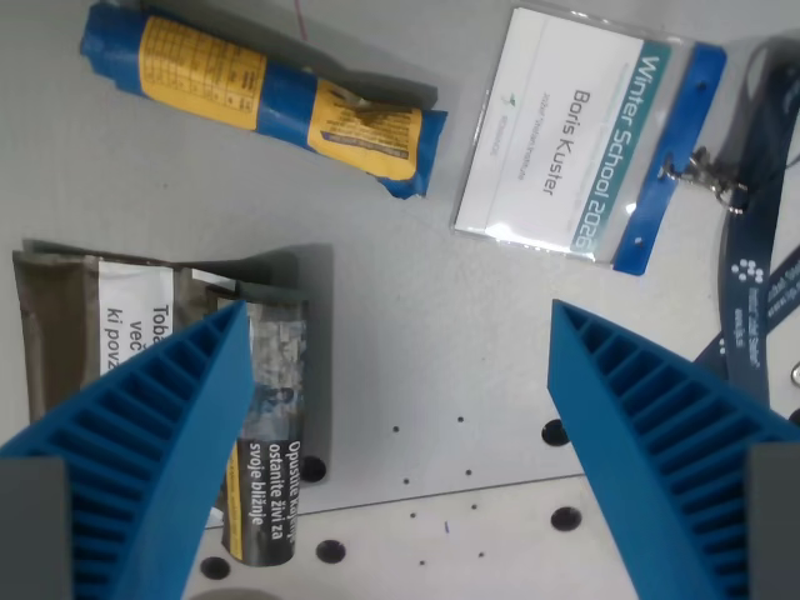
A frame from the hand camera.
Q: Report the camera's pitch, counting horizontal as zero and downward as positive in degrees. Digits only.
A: 66
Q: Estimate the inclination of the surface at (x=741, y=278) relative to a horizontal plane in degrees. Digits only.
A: 23
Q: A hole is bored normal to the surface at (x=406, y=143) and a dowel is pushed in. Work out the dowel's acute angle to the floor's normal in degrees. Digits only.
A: 28
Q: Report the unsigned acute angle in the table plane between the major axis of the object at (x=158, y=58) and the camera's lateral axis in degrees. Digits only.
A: 19
